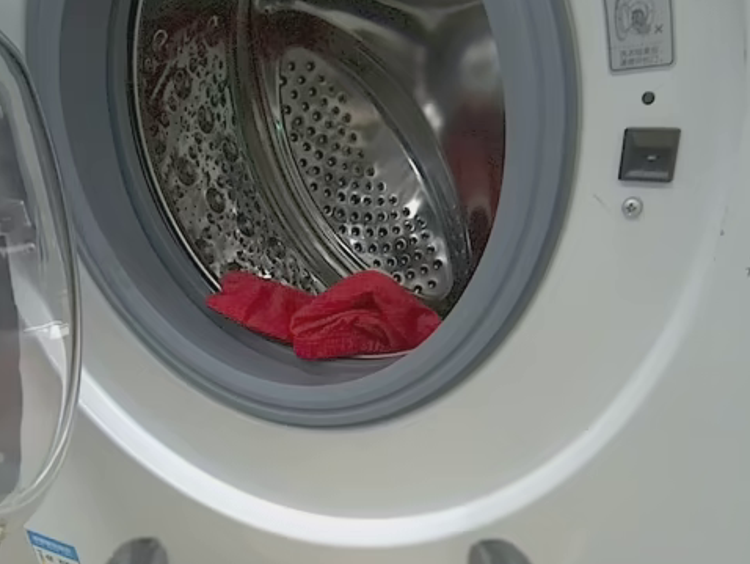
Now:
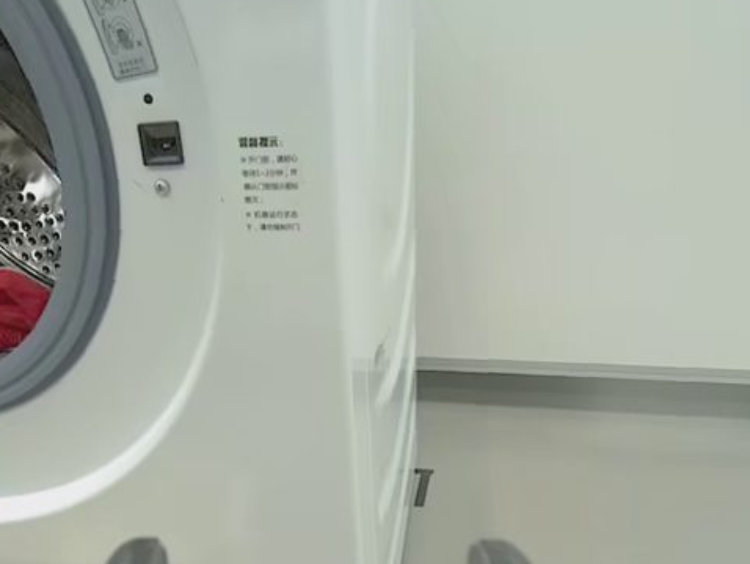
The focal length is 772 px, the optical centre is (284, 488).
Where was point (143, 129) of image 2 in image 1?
[630, 134]
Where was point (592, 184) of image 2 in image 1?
out of view
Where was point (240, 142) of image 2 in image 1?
out of view
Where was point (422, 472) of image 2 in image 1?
out of view
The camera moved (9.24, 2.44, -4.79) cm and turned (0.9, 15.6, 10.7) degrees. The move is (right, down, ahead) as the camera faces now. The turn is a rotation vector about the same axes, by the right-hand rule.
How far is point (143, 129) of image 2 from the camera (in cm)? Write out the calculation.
Match in image 1: (630, 134)
Lens distortion: small
Corrected for the turn = (630, 134) rotated by (-0.9, -15.6, -10.7) degrees = (336, 137)
Parallax in x = 336 - 143 = 193 px
Pixels from centre = 336 - 284 = 52 px
Depth = (focal length * move right - pixels from centre * move ahead) / parallax = (772 * 9.24 - 52 * (-4.79)) / 193 = (7133.28 - (-249.08)) / 193 = 7382.36 / 193 = 38.3 cm
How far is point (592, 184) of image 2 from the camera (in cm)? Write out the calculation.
Match in image 1: out of view, so can't triangulate
Depth ~ 84.0 cm
